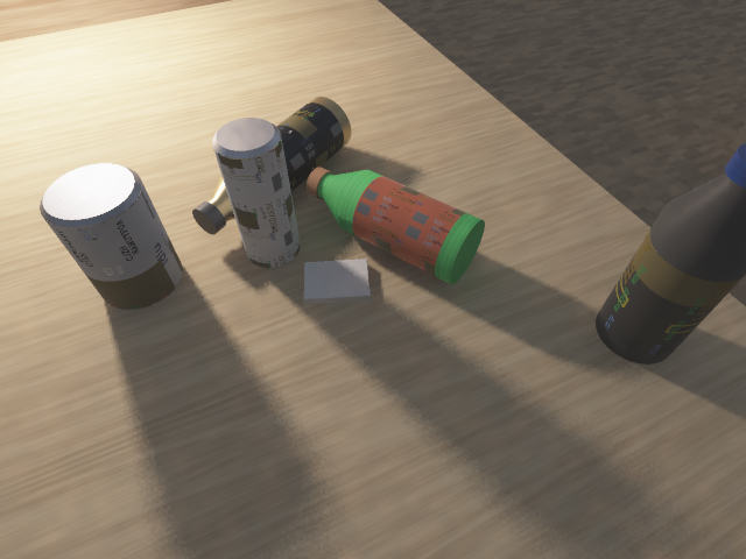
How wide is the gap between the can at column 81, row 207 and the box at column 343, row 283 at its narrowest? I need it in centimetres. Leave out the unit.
11.5
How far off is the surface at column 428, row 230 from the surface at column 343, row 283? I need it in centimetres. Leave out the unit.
9.2
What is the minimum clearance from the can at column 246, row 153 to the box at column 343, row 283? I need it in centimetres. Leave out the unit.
1.4
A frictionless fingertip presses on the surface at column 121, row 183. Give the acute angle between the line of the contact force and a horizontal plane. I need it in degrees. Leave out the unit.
90
